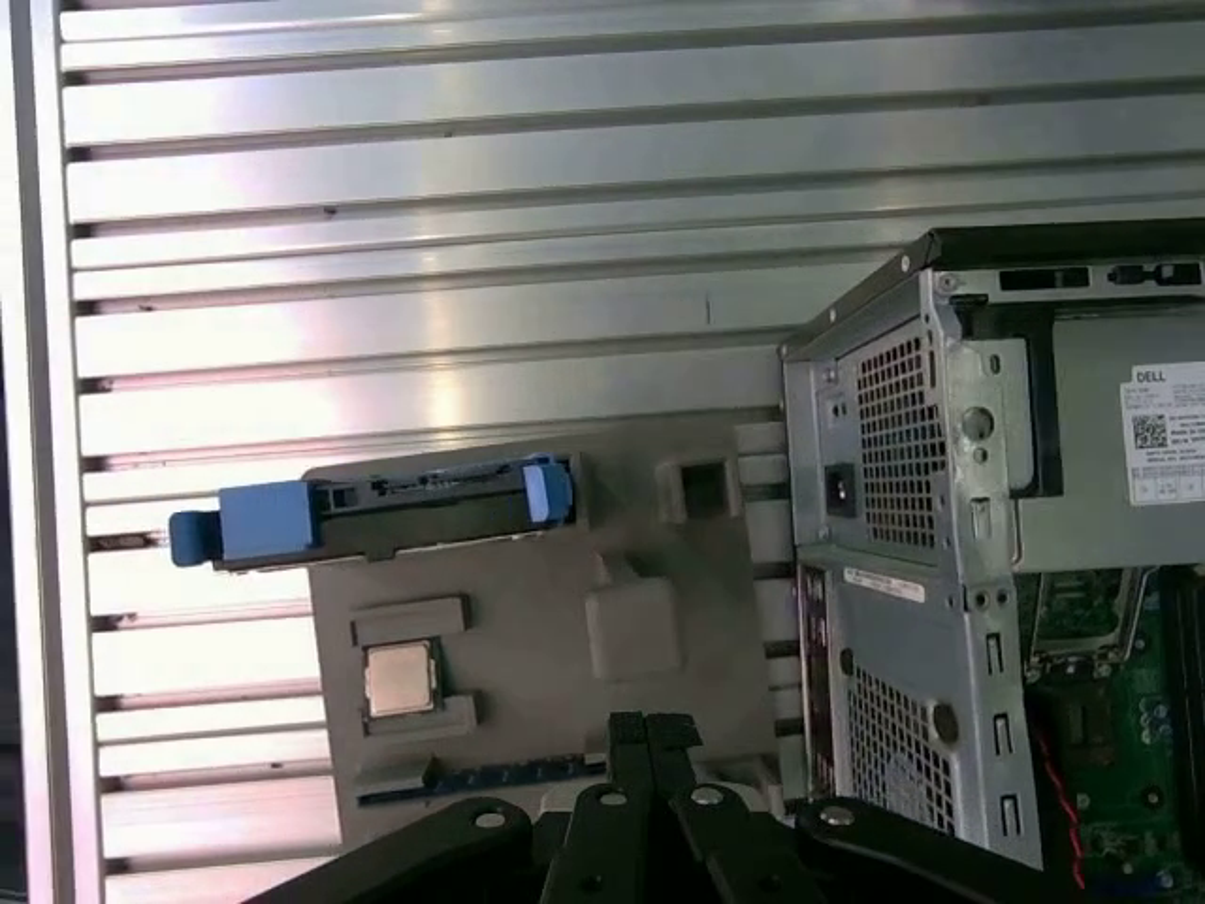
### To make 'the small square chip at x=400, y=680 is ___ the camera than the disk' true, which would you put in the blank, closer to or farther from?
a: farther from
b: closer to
a

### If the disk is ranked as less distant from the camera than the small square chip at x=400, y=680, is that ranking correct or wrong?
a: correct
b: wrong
a

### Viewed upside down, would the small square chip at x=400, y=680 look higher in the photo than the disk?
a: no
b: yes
b

